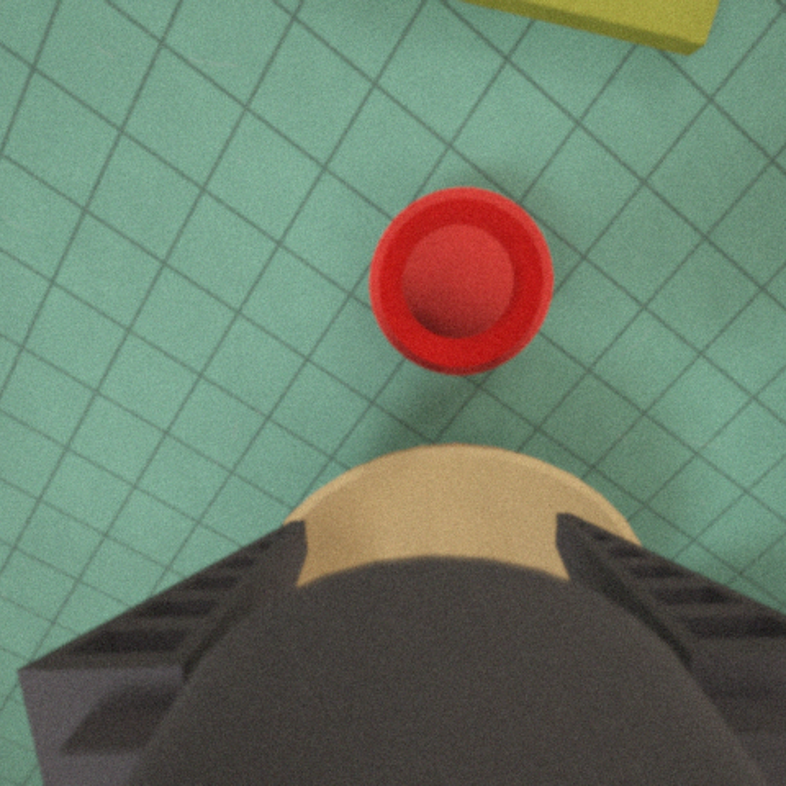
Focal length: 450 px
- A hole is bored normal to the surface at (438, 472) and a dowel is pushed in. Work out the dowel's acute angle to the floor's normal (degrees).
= 37
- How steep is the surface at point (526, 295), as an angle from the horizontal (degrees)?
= 61
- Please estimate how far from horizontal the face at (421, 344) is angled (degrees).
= 61
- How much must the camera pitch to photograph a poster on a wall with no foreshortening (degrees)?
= 71
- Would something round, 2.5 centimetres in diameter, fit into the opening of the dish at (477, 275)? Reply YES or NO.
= YES
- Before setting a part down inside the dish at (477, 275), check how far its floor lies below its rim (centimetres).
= 1.3
